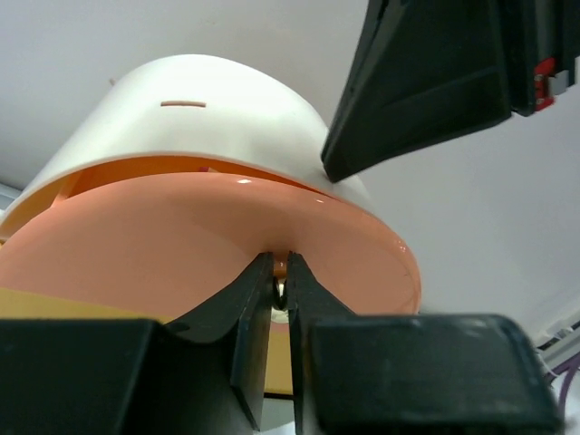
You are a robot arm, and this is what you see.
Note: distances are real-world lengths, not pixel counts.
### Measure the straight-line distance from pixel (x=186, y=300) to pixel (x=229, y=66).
6.8 inches

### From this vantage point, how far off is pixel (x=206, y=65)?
9.5 inches

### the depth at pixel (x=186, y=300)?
6.6 inches

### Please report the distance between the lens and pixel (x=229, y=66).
10.0 inches

